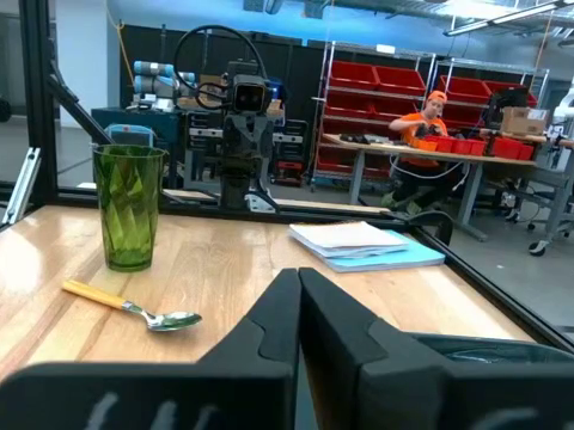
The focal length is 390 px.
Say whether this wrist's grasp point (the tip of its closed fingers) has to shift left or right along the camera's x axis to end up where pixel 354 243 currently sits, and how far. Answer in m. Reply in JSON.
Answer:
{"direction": "right", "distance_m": 0.108}

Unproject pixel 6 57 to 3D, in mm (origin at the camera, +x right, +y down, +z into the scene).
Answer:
(-3315, -1861, 4299)

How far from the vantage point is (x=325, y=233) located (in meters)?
0.685

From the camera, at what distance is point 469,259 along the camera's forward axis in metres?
2.871

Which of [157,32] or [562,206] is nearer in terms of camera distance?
[562,206]

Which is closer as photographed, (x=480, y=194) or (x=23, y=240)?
(x=23, y=240)

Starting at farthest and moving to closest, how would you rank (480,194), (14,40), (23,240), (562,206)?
(14,40), (480,194), (562,206), (23,240)

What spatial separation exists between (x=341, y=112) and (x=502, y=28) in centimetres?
233.0

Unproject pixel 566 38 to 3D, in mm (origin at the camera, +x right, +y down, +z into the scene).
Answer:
(3074, -1952, 4489)

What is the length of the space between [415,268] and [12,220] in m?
0.661

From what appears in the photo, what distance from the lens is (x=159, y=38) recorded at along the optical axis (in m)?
3.544

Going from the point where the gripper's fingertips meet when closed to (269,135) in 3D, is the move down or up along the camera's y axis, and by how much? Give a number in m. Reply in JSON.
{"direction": "up", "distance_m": 0.139}

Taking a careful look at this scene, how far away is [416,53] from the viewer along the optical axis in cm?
393.3

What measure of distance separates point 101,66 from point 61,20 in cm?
63.8

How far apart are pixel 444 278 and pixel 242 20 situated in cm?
440.6

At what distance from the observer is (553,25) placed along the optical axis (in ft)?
14.498

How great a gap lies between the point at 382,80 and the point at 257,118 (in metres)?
3.543

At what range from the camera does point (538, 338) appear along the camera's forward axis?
0.472 m

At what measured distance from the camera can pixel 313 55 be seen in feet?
12.404

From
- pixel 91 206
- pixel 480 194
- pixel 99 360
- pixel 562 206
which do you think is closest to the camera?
pixel 99 360

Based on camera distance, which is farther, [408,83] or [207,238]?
[408,83]

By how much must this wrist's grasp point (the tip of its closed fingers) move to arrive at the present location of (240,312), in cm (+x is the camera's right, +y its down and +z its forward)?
(-5.7, 9.5, 33.8)

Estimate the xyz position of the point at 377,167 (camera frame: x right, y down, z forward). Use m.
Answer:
(0.846, -0.448, 3.745)

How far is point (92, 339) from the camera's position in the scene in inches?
14.23

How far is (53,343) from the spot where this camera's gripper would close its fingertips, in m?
0.342

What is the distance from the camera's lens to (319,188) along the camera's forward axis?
12.500 ft

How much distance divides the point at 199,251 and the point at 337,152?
3.269 m
